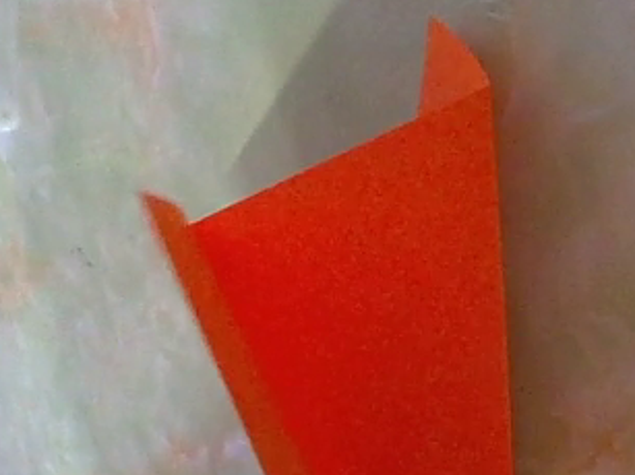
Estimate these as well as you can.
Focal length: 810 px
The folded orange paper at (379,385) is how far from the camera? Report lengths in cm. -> 12.4
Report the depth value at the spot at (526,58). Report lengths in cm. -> 10.5
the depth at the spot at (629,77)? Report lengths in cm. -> 9.4
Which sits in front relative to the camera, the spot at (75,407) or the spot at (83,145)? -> spot at (83,145)
